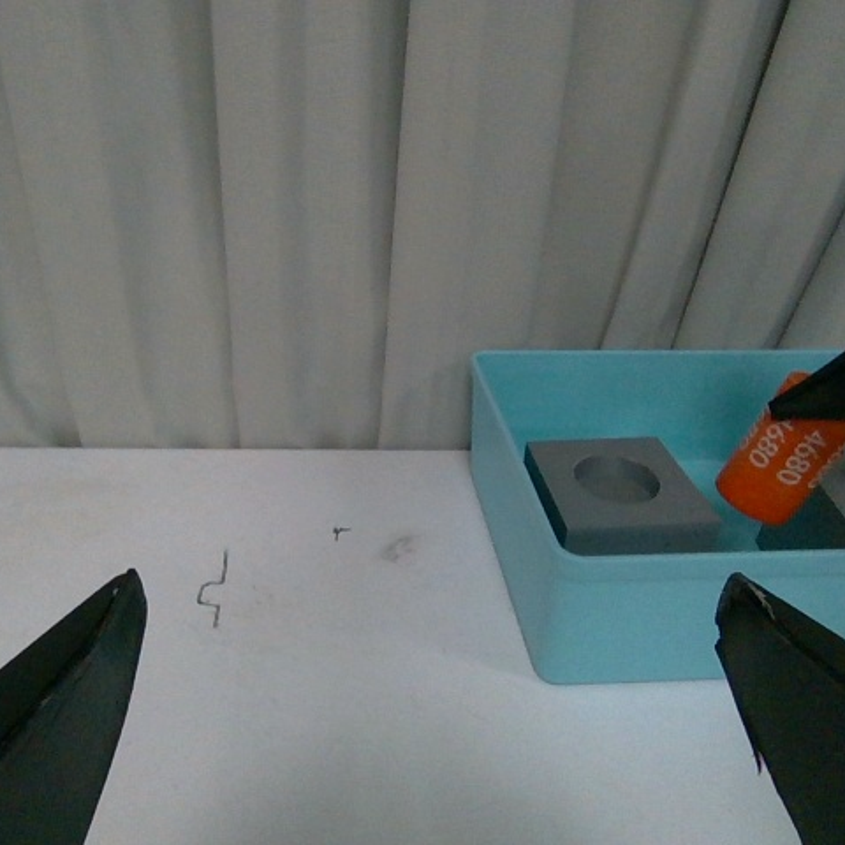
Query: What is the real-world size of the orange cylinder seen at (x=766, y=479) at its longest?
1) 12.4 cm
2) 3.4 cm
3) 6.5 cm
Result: 3
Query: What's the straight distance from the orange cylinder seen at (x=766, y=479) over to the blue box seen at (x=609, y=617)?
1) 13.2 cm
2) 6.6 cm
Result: 1
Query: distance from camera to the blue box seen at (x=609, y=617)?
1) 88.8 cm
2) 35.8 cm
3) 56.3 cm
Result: 2
